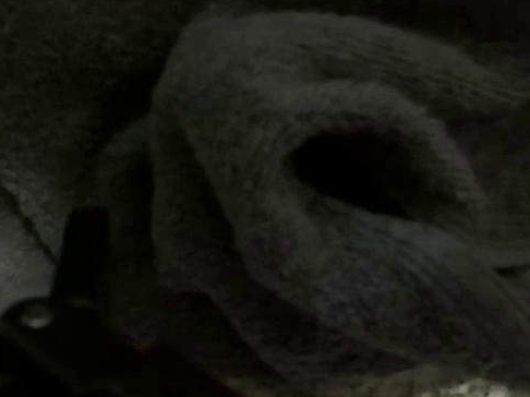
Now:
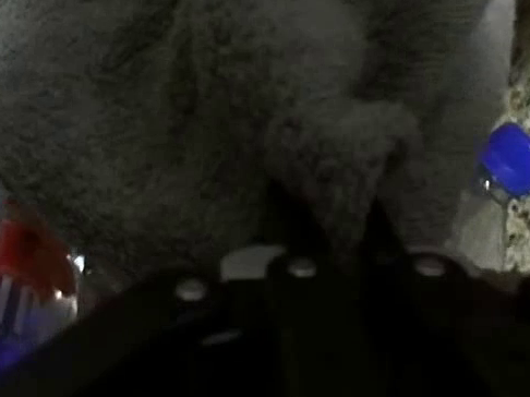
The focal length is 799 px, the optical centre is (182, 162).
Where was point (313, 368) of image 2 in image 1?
on the gripper
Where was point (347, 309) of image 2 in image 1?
on the gripper
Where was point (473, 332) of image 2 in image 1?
on the gripper
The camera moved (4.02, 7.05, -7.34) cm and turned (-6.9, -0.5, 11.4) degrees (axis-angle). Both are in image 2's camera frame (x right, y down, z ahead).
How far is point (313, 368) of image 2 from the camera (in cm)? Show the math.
Match in image 1: it moves with the camera, so can't triangulate
Estimated depth ≈ 9.5 cm
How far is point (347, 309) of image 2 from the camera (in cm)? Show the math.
Match in image 1: it moves with the camera, so can't triangulate
Estimated depth ≈ 11.0 cm
